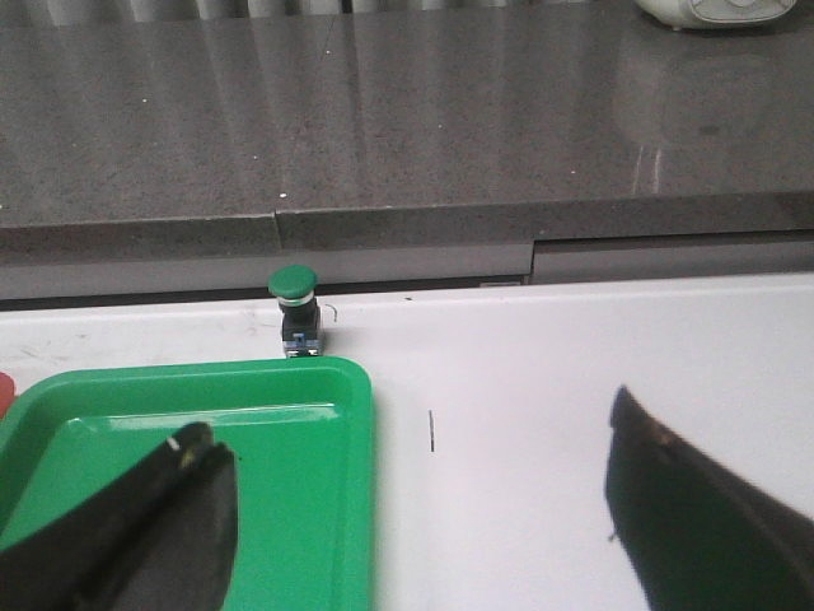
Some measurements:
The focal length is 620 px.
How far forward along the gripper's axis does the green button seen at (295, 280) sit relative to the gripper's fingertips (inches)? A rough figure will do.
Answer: 14 inches
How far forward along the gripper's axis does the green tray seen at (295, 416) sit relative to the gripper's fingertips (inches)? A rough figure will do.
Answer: 12 inches
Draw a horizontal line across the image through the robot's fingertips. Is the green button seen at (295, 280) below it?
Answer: no
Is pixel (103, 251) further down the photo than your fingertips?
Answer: no
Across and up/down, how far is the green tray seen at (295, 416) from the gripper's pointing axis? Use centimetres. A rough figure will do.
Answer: left 9 centimetres, down 19 centimetres
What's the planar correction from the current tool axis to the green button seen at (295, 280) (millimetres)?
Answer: left 90 millimetres, down 93 millimetres
